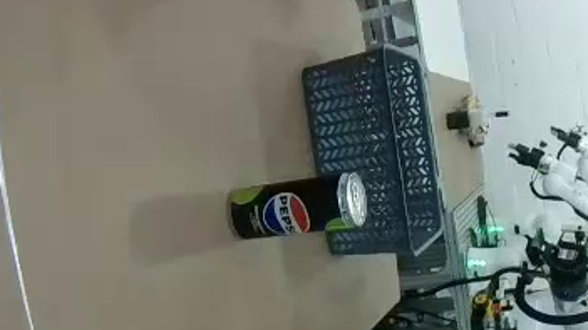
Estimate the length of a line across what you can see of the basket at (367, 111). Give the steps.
Actual span ≈ 27.2 cm
Edges: (359, 55), (389, 252)
Span in the image = √((389 - 359)² + (252 - 55)²) = 199 px
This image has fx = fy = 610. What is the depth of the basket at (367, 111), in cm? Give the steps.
Depth = focal length × actual span / span in the image = 610 × 27.2 / 199 = 83.4 cm
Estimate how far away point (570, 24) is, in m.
3.753
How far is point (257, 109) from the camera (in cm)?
70.5
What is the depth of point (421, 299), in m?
2.941
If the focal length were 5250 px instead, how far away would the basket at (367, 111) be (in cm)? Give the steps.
Depth = focal length × actual span / span in the image = 5250 × 27.2 / 199 = 717.6 cm
